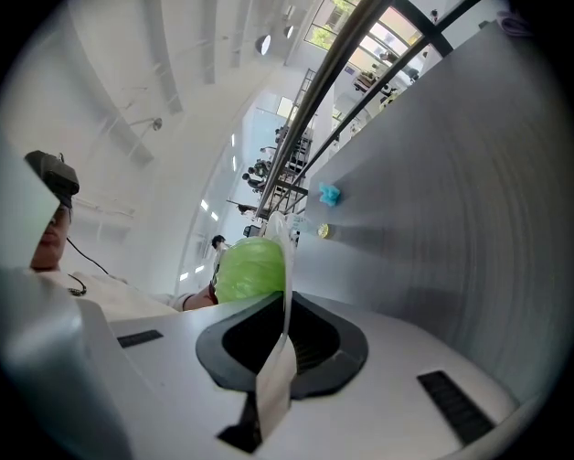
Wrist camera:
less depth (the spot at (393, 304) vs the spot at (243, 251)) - The spot at (243, 251)
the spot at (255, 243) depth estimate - 11 centimetres
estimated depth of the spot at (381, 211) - 35 centimetres
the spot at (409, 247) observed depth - 25 centimetres
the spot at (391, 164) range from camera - 33 centimetres
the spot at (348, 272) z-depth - 41 centimetres
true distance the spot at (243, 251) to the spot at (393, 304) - 34 centimetres
